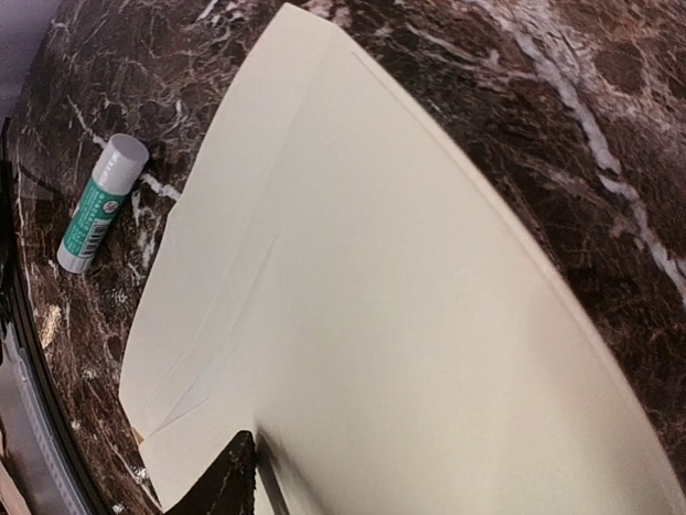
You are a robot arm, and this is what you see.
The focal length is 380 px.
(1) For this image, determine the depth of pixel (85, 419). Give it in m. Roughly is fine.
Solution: 0.21 m
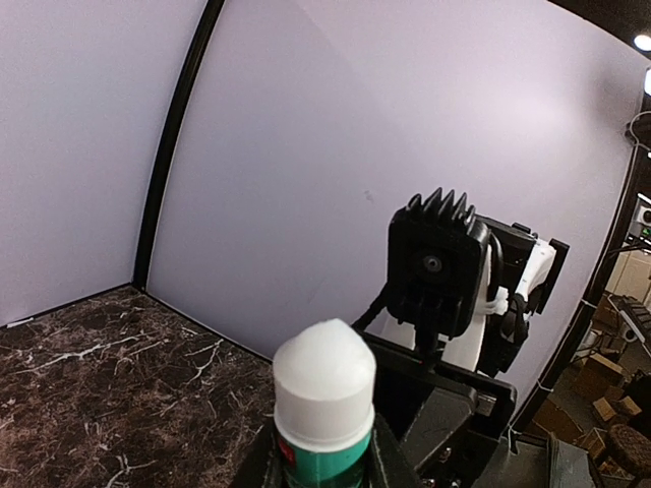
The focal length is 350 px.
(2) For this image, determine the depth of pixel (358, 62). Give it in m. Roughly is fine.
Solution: 0.64 m
